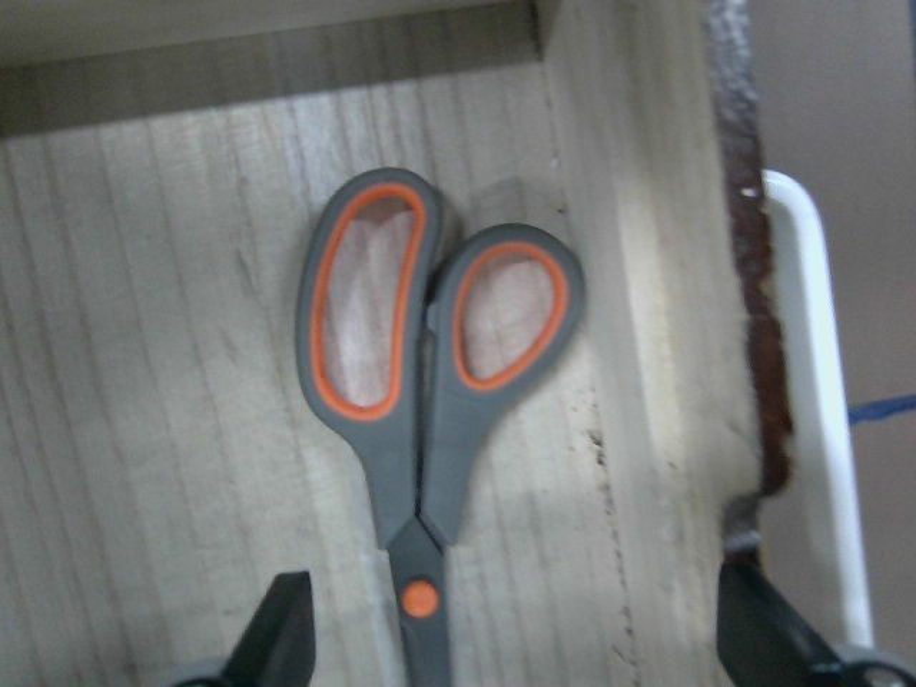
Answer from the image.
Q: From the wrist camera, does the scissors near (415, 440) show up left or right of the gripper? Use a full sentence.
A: Relative to the gripper, the scissors near (415, 440) is on the left.
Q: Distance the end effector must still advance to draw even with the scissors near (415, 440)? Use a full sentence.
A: Moving straight along its axis, the tool tip reaches the level of the scissors near (415, 440) after 3.1 cm.
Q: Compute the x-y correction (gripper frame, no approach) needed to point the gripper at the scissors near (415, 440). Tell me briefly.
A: You'd move 2.5 cm left and 2.7 cm up.
